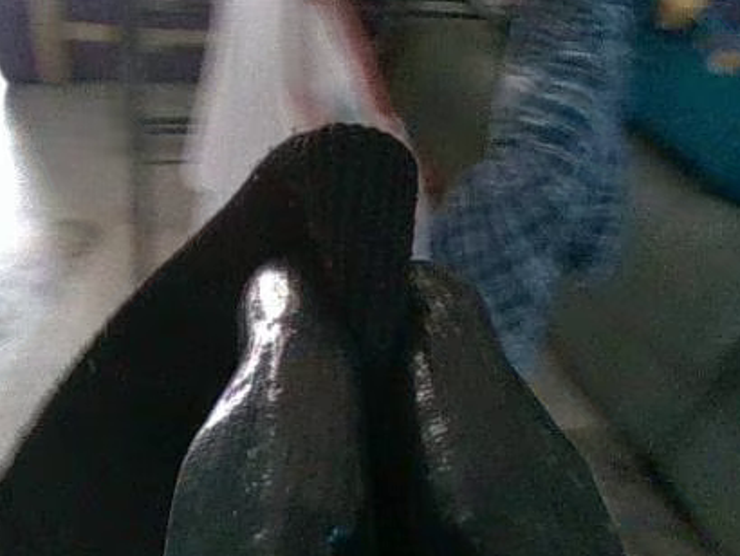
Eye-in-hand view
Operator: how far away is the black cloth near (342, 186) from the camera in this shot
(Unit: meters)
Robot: 0.079 meters
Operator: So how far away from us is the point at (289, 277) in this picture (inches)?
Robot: 3.1 inches
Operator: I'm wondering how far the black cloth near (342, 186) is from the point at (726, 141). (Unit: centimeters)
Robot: 96.8 centimeters
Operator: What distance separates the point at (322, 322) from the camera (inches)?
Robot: 2.8 inches
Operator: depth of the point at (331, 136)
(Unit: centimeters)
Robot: 8.1 centimeters
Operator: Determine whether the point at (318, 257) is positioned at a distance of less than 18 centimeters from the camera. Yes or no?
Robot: Yes
